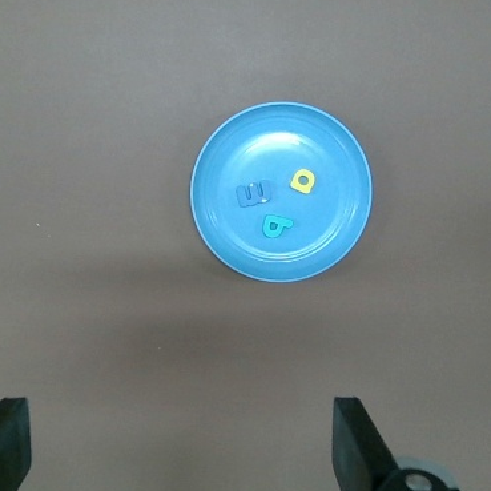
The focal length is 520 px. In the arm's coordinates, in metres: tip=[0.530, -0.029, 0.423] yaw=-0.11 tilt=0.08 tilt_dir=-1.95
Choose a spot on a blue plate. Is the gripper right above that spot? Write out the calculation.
Blue plate: at (225, 236)
Where the gripper would land: (214, 209)
Error right in the picture ≈ 0.012 m
Error up in the picture ≈ -0.031 m
Picture right, in the arm's axes = (cos(yaw), sin(yaw)) = (cos(-0.11), sin(-0.11)) = (0.994, -0.110)
Picture up, in the arm's axes = (-sin(yaw), cos(yaw)) = (0.110, 0.994)
Move = error right × picture right + error up × picture up = 0.012 × (0.994, -0.110) + (-0.031) × (0.110, 0.994) = (0.009, -0.032) m
Goal = tip + move = (0.530, -0.029) + (0.009, -0.032) = (0.539, -0.061) m
Distance to move = √(0.009² + (-0.032)²) = 0.033 m
Lined up (within 0.02 m)? 0.033 ≥ 0.02, so no
